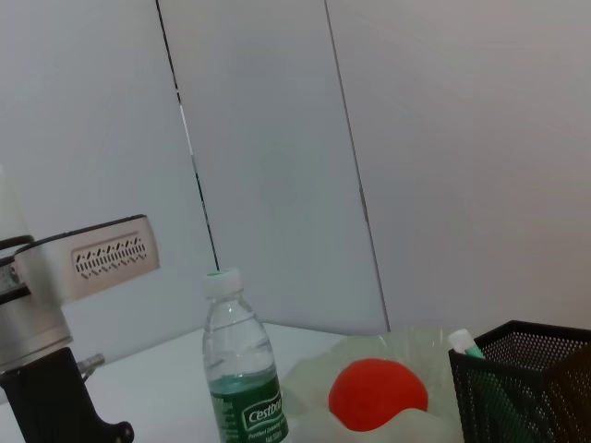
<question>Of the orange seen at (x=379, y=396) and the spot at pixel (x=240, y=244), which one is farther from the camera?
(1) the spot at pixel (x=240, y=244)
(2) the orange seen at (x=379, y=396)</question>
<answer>(1) the spot at pixel (x=240, y=244)</answer>
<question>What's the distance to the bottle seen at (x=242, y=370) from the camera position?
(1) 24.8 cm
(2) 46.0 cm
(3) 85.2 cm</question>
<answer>(2) 46.0 cm</answer>
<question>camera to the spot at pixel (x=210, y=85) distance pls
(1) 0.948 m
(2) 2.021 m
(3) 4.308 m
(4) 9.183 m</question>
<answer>(1) 0.948 m</answer>
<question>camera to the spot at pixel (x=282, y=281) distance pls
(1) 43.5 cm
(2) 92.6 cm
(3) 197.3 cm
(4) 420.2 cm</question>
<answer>(2) 92.6 cm</answer>
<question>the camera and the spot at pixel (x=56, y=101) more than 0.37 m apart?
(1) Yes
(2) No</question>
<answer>(1) Yes</answer>
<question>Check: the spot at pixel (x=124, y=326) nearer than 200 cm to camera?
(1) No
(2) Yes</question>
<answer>(2) Yes</answer>
